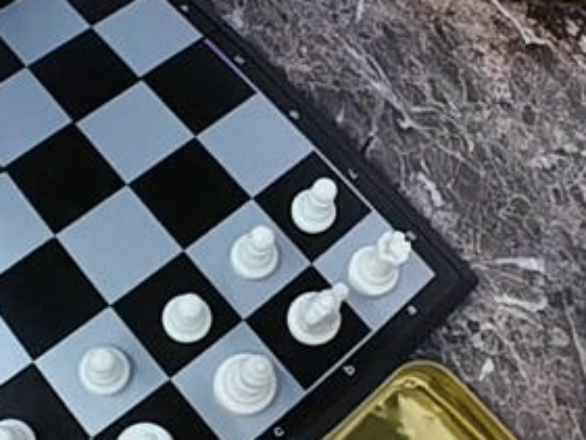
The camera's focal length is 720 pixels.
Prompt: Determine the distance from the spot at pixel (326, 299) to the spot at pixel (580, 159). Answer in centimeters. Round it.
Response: Somewhere around 16 centimeters.

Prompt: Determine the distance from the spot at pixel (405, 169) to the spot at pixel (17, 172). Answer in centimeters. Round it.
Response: Somewhere around 15 centimeters.

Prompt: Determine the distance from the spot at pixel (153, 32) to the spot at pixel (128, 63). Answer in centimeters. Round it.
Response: Somewhere around 2 centimeters.

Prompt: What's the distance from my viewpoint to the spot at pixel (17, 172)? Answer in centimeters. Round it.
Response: Looks like 24 centimeters.

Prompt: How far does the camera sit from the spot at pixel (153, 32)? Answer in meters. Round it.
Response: The camera is 0.27 meters from the spot at pixel (153, 32).

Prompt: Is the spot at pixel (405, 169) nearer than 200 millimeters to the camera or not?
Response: no

